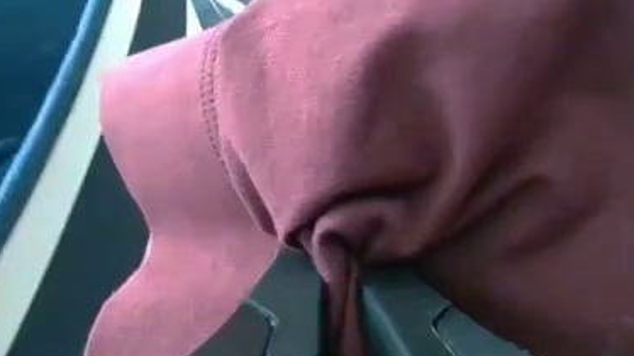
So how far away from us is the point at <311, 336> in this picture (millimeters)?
67 mm
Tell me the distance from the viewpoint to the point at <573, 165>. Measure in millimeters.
101 mm
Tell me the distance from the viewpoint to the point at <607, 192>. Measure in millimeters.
103 mm
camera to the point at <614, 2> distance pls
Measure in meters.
0.103 m
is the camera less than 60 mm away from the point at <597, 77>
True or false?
False
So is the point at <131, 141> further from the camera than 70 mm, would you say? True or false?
True
